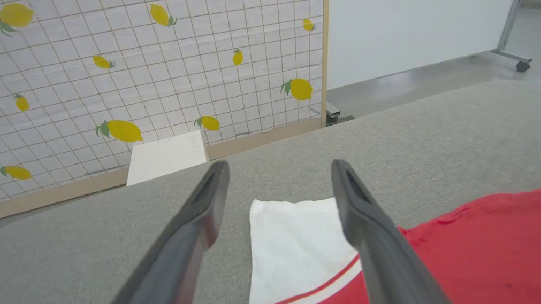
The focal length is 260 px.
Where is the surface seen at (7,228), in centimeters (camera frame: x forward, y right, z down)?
(35.2, -37.2, 10.8)

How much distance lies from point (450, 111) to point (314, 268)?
1.260ft

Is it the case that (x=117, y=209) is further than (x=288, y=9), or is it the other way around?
(x=288, y=9)

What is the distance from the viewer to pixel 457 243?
0.243 metres

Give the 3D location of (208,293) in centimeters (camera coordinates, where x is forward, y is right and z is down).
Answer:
(23.3, -5.5, 12.8)

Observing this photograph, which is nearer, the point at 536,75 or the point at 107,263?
the point at 107,263

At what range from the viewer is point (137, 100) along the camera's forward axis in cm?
77.4

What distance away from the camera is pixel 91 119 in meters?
0.765

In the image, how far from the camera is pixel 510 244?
0.775 ft

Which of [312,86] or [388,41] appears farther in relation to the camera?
[388,41]

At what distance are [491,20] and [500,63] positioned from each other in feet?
0.937

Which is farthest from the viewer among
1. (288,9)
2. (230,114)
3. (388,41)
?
(388,41)

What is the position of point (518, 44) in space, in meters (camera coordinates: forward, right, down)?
(1.538, 1.536, -0.667)

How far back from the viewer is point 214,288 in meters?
0.236

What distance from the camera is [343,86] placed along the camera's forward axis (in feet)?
3.946

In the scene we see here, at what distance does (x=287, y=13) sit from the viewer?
0.770 meters

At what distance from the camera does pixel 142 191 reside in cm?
36.7

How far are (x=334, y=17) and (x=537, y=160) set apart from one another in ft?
2.856

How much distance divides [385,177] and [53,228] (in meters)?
0.431

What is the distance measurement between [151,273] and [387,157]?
1.148 feet

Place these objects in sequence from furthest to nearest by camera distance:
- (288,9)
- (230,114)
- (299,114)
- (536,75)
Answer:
(536,75) > (299,114) > (230,114) > (288,9)

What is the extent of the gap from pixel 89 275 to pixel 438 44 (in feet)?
5.083

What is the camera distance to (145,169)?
76.8cm
